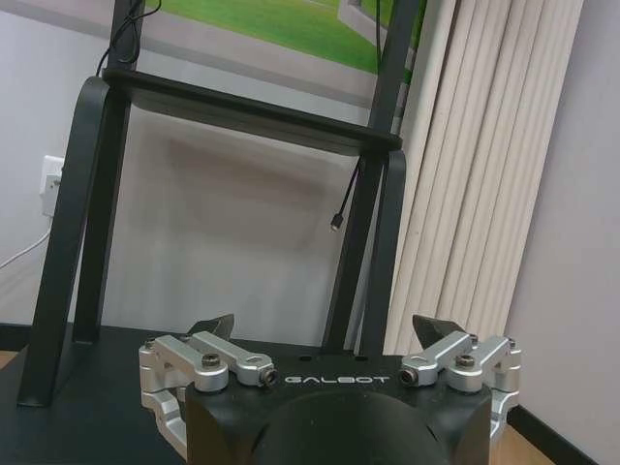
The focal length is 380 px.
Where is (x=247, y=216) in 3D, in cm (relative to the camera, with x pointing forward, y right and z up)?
(91.3, -13.9, 4.6)

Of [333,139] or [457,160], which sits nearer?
[333,139]

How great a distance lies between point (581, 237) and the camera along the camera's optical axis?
0.843m

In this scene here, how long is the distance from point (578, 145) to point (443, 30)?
1.370 ft

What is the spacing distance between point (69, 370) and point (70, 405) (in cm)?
10.0

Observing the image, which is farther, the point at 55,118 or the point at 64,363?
the point at 55,118

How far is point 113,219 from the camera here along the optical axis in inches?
29.36

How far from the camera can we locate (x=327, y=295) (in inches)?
39.41

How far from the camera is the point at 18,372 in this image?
0.619 meters

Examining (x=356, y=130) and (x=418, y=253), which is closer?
(x=356, y=130)

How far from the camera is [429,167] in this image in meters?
0.846

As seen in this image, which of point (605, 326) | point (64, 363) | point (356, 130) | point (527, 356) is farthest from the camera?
point (527, 356)

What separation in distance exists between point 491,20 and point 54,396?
1.104 meters

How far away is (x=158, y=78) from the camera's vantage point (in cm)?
54.9

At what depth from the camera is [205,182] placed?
87.5cm

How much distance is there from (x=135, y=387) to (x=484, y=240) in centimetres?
81.0

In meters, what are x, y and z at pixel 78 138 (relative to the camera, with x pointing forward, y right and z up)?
(0.573, -0.344, 0.149)

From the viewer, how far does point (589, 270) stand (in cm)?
81.7

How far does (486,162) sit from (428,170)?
0.502 feet

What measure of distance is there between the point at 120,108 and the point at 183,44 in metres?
0.234

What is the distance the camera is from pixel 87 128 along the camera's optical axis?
1.886ft

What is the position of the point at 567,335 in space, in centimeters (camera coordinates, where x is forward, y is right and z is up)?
(84.3, 58.7, -22.4)

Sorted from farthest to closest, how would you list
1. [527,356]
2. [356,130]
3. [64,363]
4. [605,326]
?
1. [527,356]
2. [605,326]
3. [64,363]
4. [356,130]
